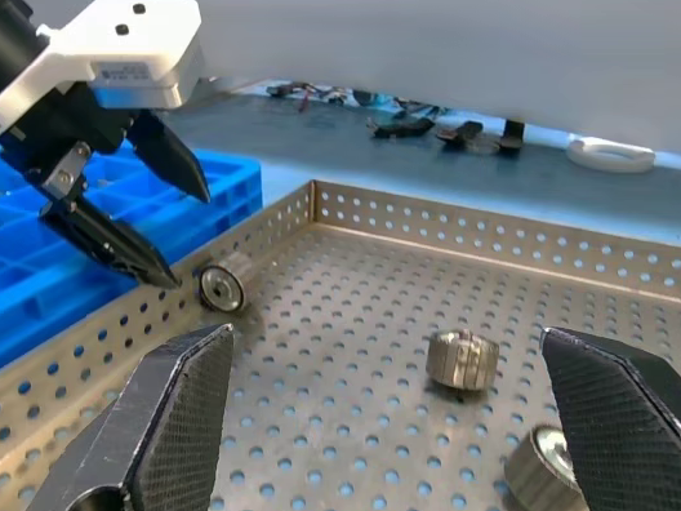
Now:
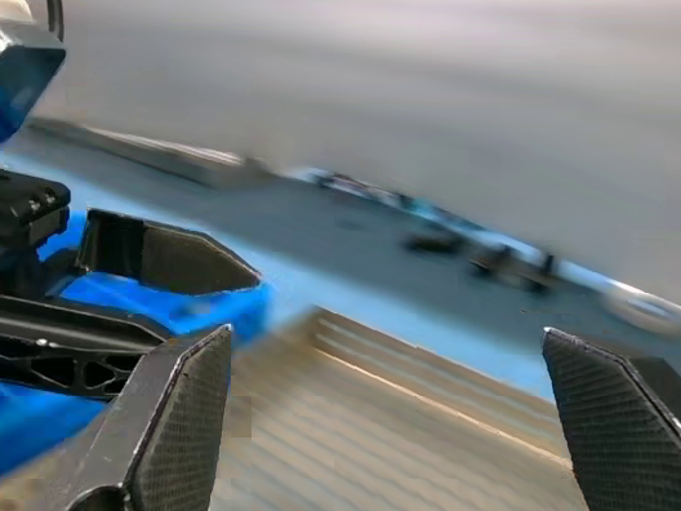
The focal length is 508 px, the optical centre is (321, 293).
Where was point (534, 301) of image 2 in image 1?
[507, 163]
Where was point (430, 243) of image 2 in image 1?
[398, 129]
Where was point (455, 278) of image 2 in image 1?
[429, 154]
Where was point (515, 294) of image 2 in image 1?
[488, 160]
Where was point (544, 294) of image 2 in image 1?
[516, 157]
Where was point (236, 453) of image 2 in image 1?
[263, 306]
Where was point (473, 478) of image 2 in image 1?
[482, 295]
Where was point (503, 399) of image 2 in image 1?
[497, 229]
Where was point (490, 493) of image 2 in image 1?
[499, 304]
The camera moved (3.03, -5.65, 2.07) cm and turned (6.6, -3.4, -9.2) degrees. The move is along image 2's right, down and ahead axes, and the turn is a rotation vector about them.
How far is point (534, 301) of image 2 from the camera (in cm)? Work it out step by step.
Match in image 1: (507, 163)
Lens distortion: small
Corrected for the turn = (507, 163) rotated by (-6.6, 3.4, 9.2) degrees = (552, 255)
Parallax in y = 255 - 301 = -46 px
Pixels from centre = 255 - 293 = -38 px
Depth = (focal length * move down - pixels from centre * move ahead) / parallax = (508 * (-5.65) - (-38) * 2.07) / (-46) = (-2870.2 - (-78.66)) / (-46) = -2791.54 / (-46) = 60.7 cm
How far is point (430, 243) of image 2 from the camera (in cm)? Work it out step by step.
Match in image 1: (398, 129)
Lens distortion: small
Corrected for the turn = (398, 129) rotated by (-6.6, 3.4, 9.2) degrees = (447, 206)
Parallax in y = 206 - 243 = -37 px
Pixels from centre = 206 - 293 = -87 px
Depth = (focal length * move down - pixels from centre * move ahead) / parallax = (508 * (-5.65) - (-87) * 2.07) / (-37) = (-2870.2 - (-180.09)) / (-37) = -2690.11 / (-37) = 72.7 cm
